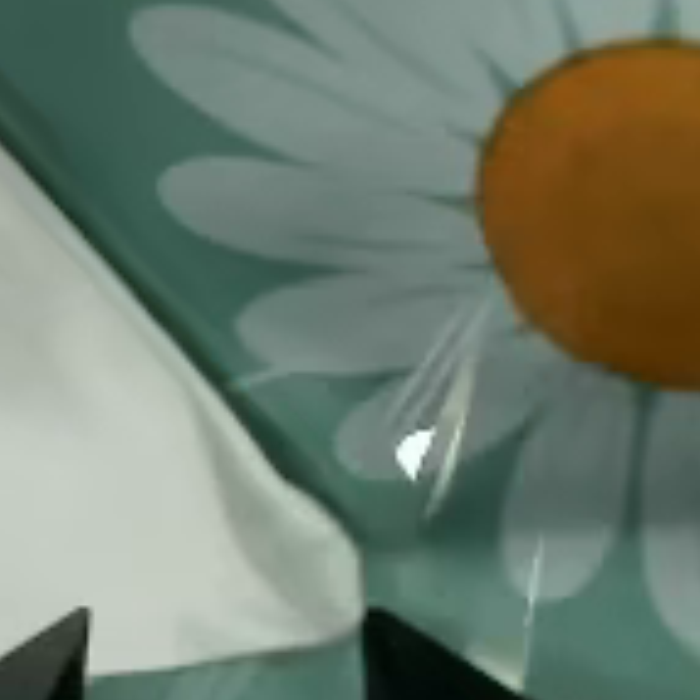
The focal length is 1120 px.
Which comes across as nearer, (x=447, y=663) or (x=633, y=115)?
(x=633, y=115)

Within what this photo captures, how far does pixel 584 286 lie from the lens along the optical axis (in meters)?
0.134

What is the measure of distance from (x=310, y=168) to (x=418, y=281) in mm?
20

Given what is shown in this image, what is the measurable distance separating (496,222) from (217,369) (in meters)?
0.053

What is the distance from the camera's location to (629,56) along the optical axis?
0.118m

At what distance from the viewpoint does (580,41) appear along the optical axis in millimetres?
120

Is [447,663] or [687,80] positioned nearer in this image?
[687,80]

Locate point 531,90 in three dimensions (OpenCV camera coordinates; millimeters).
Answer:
(19, -28, 125)

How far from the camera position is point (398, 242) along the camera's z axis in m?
0.144

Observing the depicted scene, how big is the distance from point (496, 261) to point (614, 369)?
19 millimetres

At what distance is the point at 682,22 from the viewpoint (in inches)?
4.53

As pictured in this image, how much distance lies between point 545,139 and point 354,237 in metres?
0.029

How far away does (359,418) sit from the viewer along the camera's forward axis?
0.163 m

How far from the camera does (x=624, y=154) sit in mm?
123

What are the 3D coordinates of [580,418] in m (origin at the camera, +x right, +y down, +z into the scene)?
(0.029, 0.009, 0.146)

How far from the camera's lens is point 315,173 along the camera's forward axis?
0.469 feet

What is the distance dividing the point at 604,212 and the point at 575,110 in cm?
1.2

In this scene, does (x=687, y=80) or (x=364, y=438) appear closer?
(x=687, y=80)

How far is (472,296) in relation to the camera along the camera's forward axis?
0.470ft

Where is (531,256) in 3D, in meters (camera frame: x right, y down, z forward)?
(0.021, -0.011, 0.135)
